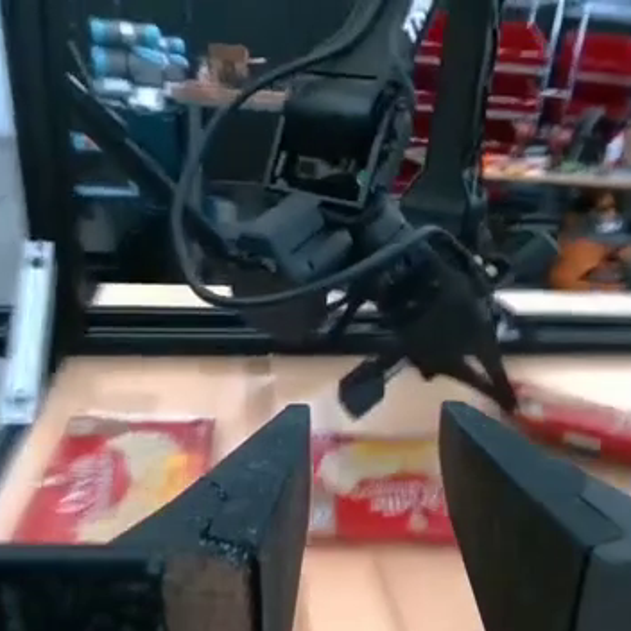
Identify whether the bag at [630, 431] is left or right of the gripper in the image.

right

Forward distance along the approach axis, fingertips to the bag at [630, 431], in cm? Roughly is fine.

29

